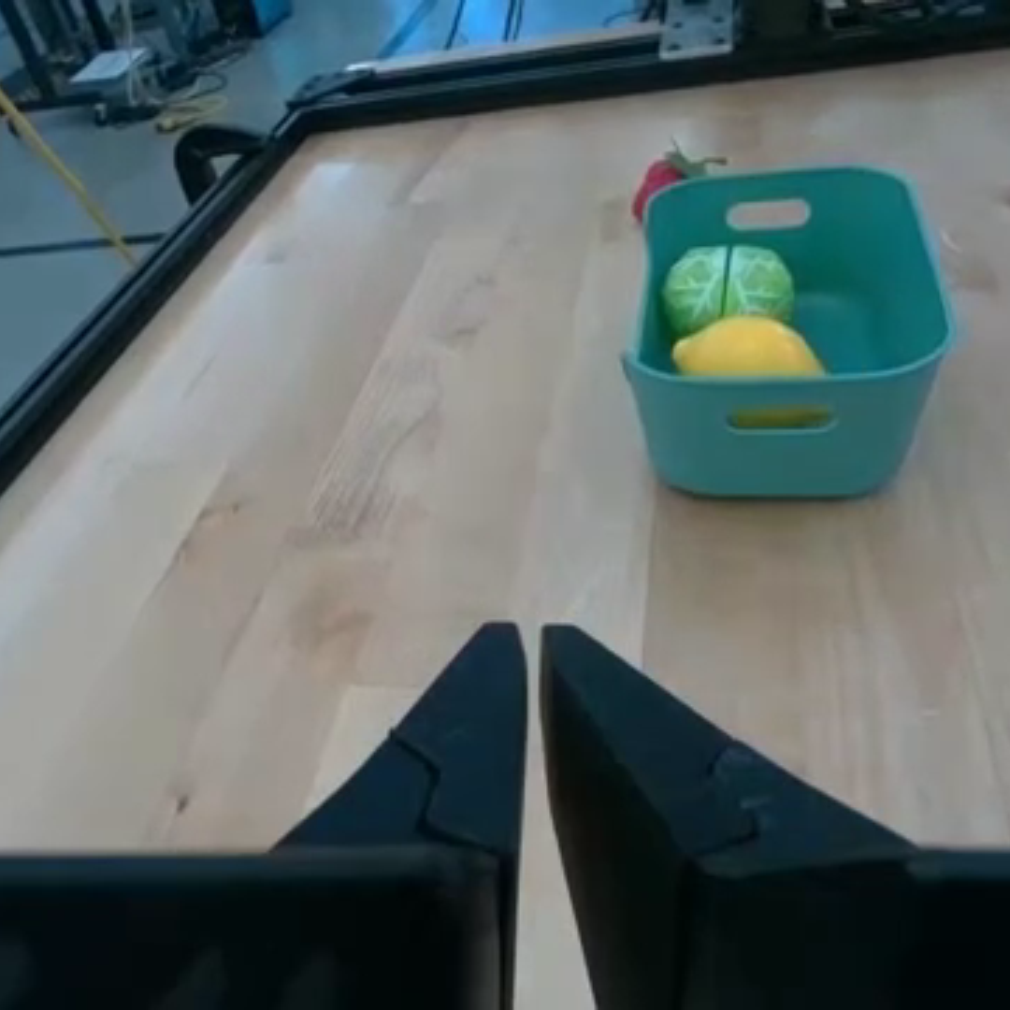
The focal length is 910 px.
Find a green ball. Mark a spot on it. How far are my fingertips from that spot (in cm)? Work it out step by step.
Where the fingertips would meet: at (537, 672), depth ≈ 11.0 cm
Green ball: at (730, 279), depth ≈ 36.9 cm
Ahead = object depth - fingertip depth = 36.9 - 11.0 = 25.9 cm
Right of the fingertips ≈ 10.3 cm
Down from the fingertips ≈ -11.4 cm
Distance = sqrt(ahead^2 + right^2 + down^2) = sqrt(25.9^2 + 10.3^2 + (-11.4)^2) = 30.1 cm
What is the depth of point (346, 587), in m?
0.338
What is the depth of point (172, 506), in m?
0.398
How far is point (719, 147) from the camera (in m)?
0.565
